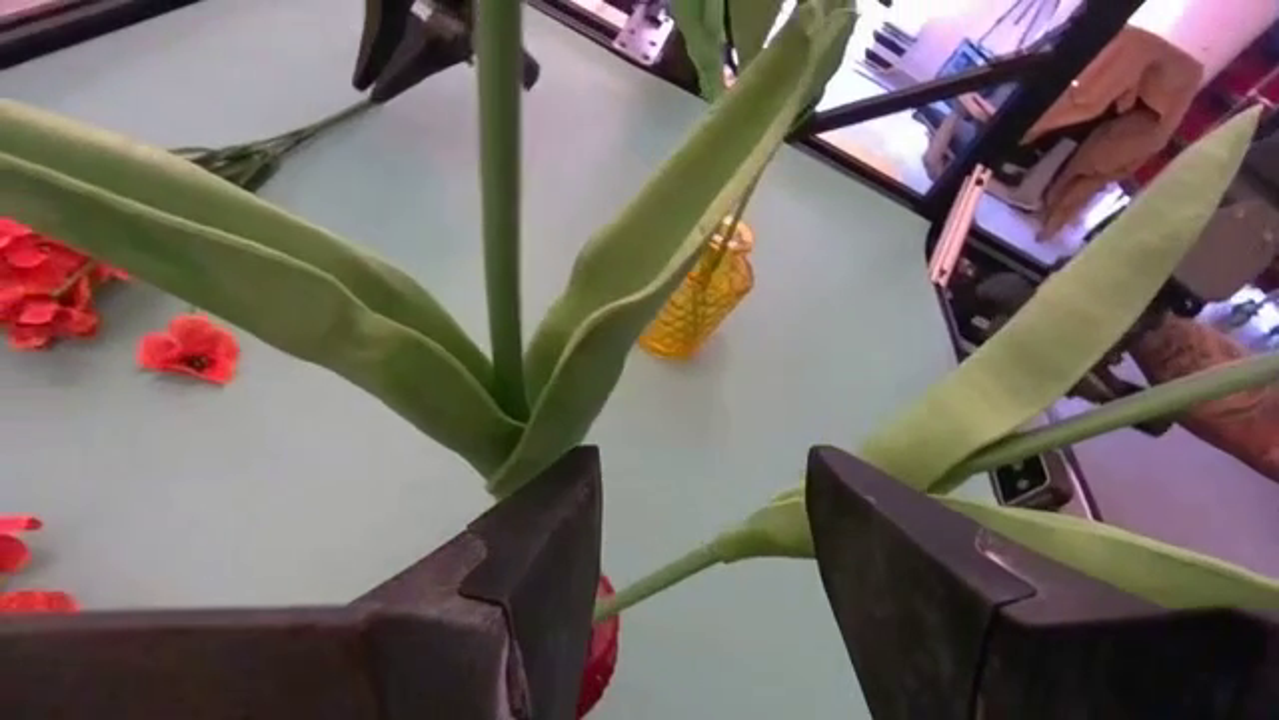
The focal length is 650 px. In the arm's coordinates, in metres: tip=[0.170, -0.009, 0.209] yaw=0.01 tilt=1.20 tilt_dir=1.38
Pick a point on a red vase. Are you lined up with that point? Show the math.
Red vase: pixel (606, 643)
Spot straight below the gripper: below the picture
Gap right in the picture ~ 0.022 m
Gap up in the picture ~ 0.012 m
Picture right, in the arm's axes = (cos(yaw), sin(yaw)) = (cos(0.01), sin(0.01)) = (1.000, 0.010)
Picture up, in the arm's axes = (-sin(yaw), cos(yaw)) = (-0.010, 1.000)
Move = gap right * picture right + gap up * picture up = 0.022 * (1.000, 0.010) + 0.012 * (-0.010, 1.000) = (0.022, 0.012) m
Goal = tip + move = (0.170, -0.009) + (0.022, 0.012) = (0.192, 0.003) m
Length of the move = sqrt(0.022**2 + 0.012**2) = 0.025 m
Lined up (within 0.02 m)? 0.025 >= 0.02, so no
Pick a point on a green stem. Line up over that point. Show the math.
Green stem: pixel (1112, 421)
Spot straight below the gripper: below the picture
Gap right in the picture ~ 0.056 m
Gap up in the picture ~ 0.004 m
Picture right, in the arm's axes = (cos(yaw), sin(yaw)) = (cos(0.01), sin(0.01)) = (1.000, 0.010)
Picture up, in the arm's axes = (-sin(yaw), cos(yaw)) = (-0.010, 1.000)
Move = gap right * picture right + gap up * picture up = 0.056 * (1.000, 0.010) + 0.004 * (-0.010, 1.000) = (0.056, 0.005) m
Goal = tip + move = (0.170, -0.009) + (0.056, 0.005) = (0.226, -0.004) m
Length of the move = sqrt(0.056**2 + 0.005**2) = 0.056 m
Lined up before moving (within 0.02 m)? 0.056 >= 0.02, so no
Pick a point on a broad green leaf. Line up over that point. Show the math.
Broad green leaf: pixel (282, 299)
Spot straight below the gripper: below the picture
Gap right in the picture ~ -0.068 m
Gap up in the picture ~ -0.001 m
Picture right, in the arm's axes = (cos(yaw), sin(yaw)) = (cos(0.01), sin(0.01)) = (1.000, 0.010)
Picture up, in the arm's axes = (-sin(yaw), cos(yaw)) = (-0.010, 1.000)
Move = gap right * picture right + gap up * picture up = -0.068 * (1.000, 0.010) + (-0.001) * (-0.010, 1.000) = (-0.068, -0.002) m
Goal = tip + move = (0.170, -0.009) + (-0.068, -0.002) = (0.102, -0.011) m
Length of the move = sqrt((-0.068)**2 + (-0.002)**2) = 0.068 m
Lined up before moving (within 0.02 m)? 0.068 >= 0.02, so no
